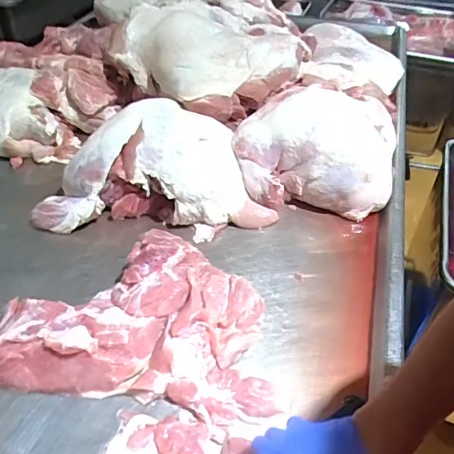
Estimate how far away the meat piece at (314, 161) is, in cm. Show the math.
Edges: (231, 144), (396, 144)
True size ≈ 33.5 cm
Size in pixels = 396 - 231 = 165 px
Focal length ≈ 450 px
Distance from the camera = focal length · true size / size in pixels = 450 · 33.5 / 165 = 91.4 cm
